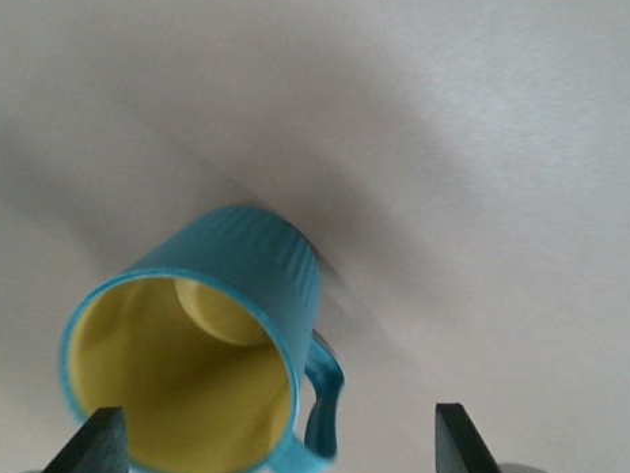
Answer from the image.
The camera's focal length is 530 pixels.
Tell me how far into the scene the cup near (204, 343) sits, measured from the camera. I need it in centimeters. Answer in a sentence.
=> It's about 25 centimeters away.
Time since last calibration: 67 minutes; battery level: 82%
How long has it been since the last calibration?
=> It has been 67 minutes since the last calibration.
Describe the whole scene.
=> A blue mug with a yellow inside and a handle is on a plain, pale grey surface, with its open end towards the camera. Soft shadows spread across the surface around it. Two dark gripper tips show at the bottom edge of the photo.
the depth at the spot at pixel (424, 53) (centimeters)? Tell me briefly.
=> Roughly 22 centimeters from the viewpoint.
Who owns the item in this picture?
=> Can't tell from the photo.
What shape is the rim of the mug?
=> The rim is round.
